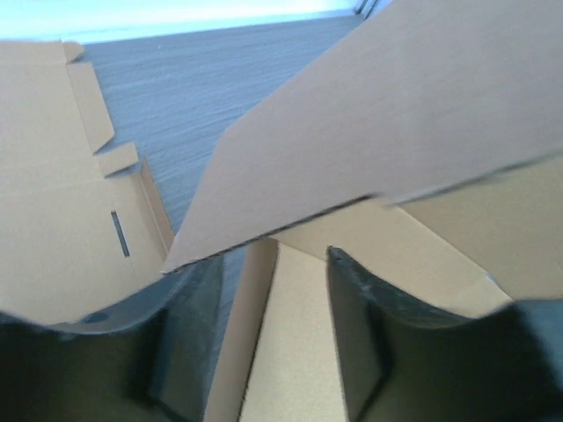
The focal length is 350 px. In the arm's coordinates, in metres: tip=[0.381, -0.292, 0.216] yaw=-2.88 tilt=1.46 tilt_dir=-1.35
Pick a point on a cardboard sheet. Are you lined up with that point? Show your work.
Cardboard sheet: pixel (83, 245)
Where the gripper would land, going straight down: (204, 346)
Error right in the picture ≈ -0.117 m
Error up in the picture ≈ 0.077 m
Picture right, in the arm's axes = (cos(yaw), sin(yaw)) = (cos(-2.88), sin(-2.88)) = (-0.966, -0.259)
Picture up, in the arm's axes = (-sin(yaw), cos(yaw)) = (0.259, -0.966)
Move = error right × picture right + error up × picture up = -0.117 × (-0.966, -0.259) + 0.077 × (0.259, -0.966) = (0.133, -0.044) m
Target = tip + move = (0.381, -0.292) + (0.133, -0.044) = (0.514, -0.336) m
Distance to move = √(0.133² + (-0.044)²) = 0.140 m
Lined up (within 0.02 m)? 0.140 ≥ 0.02, so no
